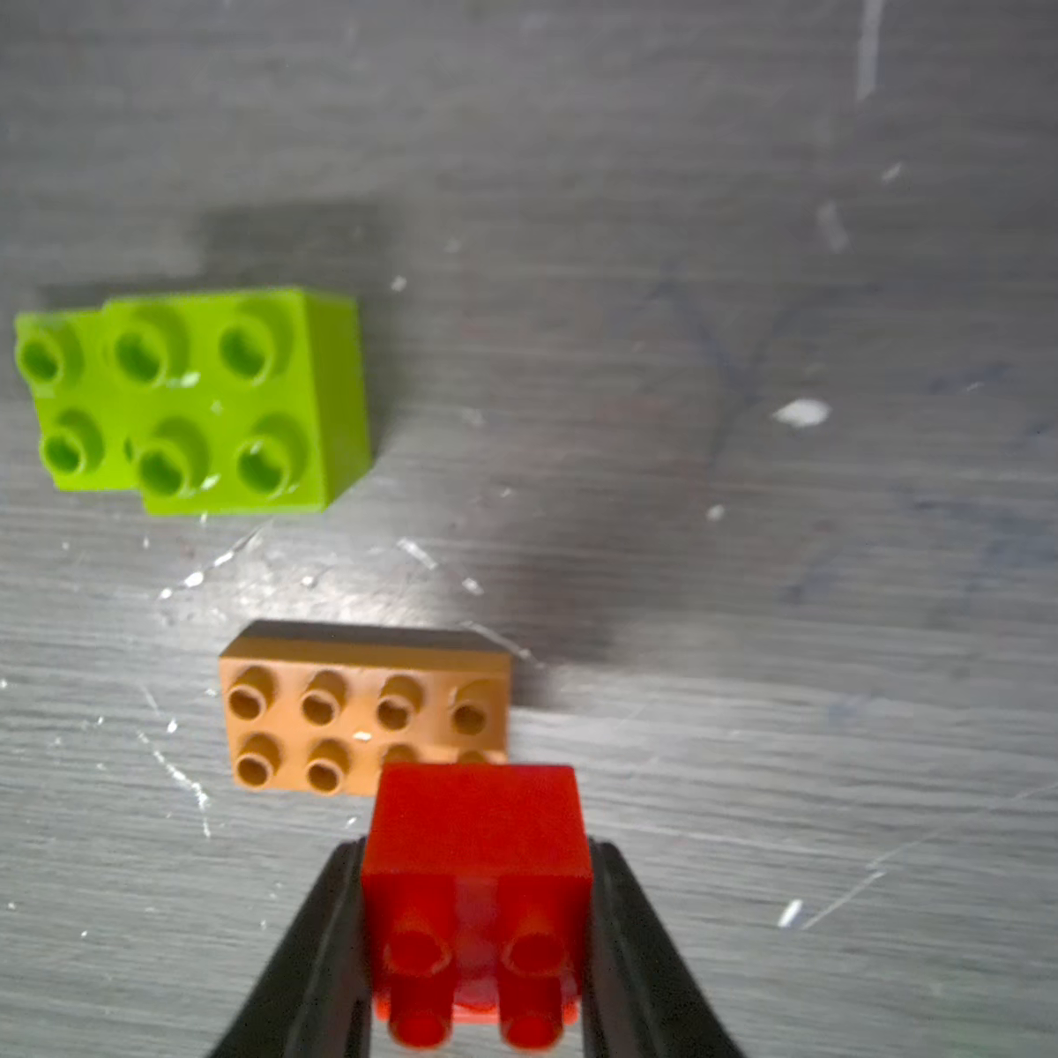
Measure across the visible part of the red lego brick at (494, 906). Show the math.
True size ≈ 2.9 cm
Edge pixels: (365, 905), (588, 908)
Apparent size = sqrt((588 - 365)^2 + (908 - 905)^2) = 223 px
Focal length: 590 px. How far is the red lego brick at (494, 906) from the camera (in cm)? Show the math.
Depth = focal length * true size / apparent size = 590 * 2.9 / 223 = 7.7 cm
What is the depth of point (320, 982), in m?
0.065
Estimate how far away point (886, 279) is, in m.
0.100
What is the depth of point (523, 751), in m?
0.135
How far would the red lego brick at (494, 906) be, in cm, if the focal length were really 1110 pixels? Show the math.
Depth = focal length * true size / apparent size = 1110 * 2.9 / 223 = 14.4 cm
